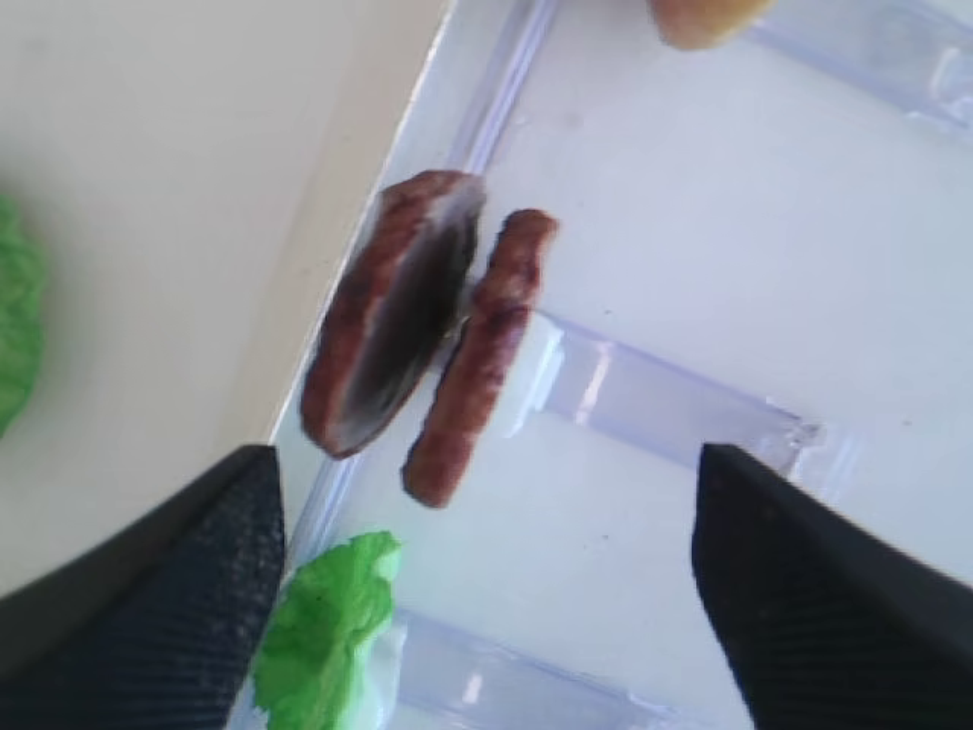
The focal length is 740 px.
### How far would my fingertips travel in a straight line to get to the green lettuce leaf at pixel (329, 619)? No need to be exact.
About 17 cm.

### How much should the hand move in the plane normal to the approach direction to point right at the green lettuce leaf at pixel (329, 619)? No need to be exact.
6 cm to the left / 12 cm down.

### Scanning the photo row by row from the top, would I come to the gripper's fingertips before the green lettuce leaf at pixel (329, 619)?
Yes.

